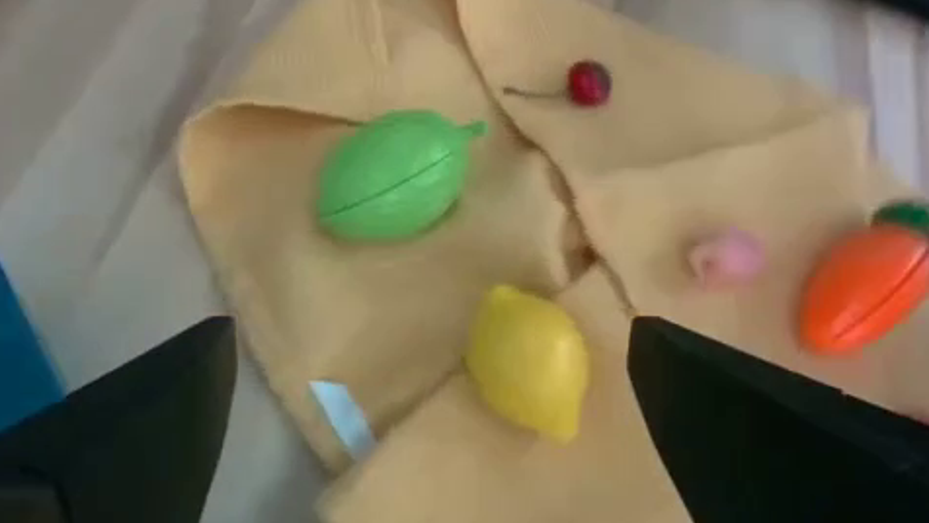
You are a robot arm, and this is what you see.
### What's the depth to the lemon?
22.4 cm

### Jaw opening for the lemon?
4.6 cm

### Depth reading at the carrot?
26.8 cm

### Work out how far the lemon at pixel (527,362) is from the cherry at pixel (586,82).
15.9 cm

